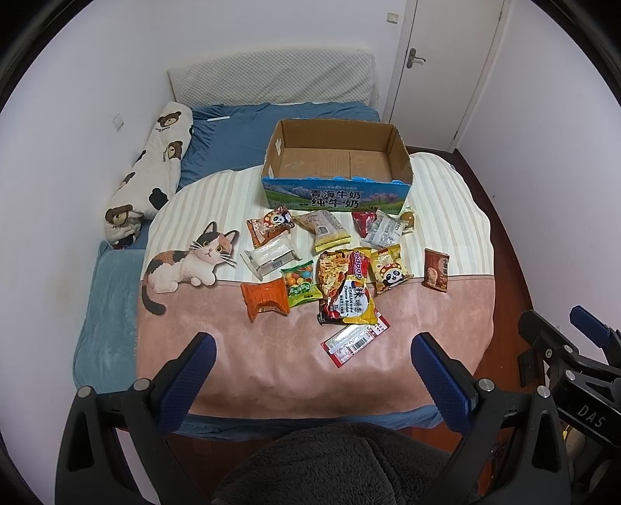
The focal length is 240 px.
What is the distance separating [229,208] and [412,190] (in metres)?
0.482

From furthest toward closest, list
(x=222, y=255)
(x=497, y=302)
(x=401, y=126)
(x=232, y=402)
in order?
(x=401, y=126)
(x=497, y=302)
(x=222, y=255)
(x=232, y=402)

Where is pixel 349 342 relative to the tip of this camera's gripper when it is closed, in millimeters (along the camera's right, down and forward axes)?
(75, 121, 326)

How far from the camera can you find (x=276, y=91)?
4.427 ft

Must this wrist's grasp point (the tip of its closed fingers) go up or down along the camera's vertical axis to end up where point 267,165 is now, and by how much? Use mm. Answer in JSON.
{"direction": "up", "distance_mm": 268}

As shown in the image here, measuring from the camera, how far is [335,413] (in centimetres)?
44.2

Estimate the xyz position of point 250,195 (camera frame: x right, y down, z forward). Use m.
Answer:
(-0.159, -0.180, 0.589)

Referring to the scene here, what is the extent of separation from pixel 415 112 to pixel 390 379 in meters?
2.031

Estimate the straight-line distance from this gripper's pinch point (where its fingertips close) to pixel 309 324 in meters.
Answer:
0.360

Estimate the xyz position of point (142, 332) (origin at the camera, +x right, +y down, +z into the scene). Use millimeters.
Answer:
(-392, 157, 437)

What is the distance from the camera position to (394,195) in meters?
0.491

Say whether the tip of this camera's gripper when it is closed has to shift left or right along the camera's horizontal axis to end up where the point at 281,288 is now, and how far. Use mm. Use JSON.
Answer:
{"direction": "left", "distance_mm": 63}

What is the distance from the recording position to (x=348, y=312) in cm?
47.6

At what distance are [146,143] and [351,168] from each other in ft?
4.039

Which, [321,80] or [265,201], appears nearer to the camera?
[265,201]

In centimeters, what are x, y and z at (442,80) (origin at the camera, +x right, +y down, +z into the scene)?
(102.6, -144.6, 124.8)

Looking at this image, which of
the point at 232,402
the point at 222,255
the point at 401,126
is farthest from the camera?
the point at 401,126

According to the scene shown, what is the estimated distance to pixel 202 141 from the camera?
1197mm

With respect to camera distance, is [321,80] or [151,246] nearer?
[151,246]

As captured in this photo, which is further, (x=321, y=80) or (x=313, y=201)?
(x=321, y=80)

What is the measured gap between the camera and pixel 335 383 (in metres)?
0.434

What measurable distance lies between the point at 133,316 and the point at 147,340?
37.7 cm

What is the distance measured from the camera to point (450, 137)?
5.844 ft

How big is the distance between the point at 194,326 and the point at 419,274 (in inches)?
19.71

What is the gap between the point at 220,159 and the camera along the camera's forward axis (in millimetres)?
1128

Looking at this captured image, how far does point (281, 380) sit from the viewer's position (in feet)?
1.411

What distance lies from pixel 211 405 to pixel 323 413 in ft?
0.779
